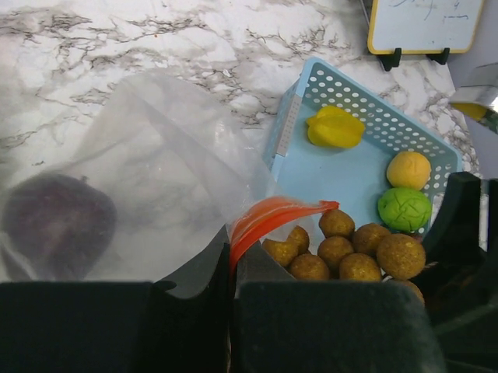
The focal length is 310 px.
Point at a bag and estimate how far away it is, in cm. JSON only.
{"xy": [165, 170], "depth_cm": 35.7}
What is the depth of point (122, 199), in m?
0.334
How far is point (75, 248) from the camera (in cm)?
30.4
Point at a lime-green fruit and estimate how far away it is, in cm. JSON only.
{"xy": [405, 209], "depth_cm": 43.3}
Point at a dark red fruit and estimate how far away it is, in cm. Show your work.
Pixel: (57, 221)
Opposite edges: (13, 190), (99, 256)
Size in pixels = sqrt((99 - 13)^2 + (256 - 190)^2) = 108 px
Physical size: about 10.3 cm
Distance = focal length * physical size / size in pixels = 310 * 10.3 / 108 = 29.6 cm
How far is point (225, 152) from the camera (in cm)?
37.9
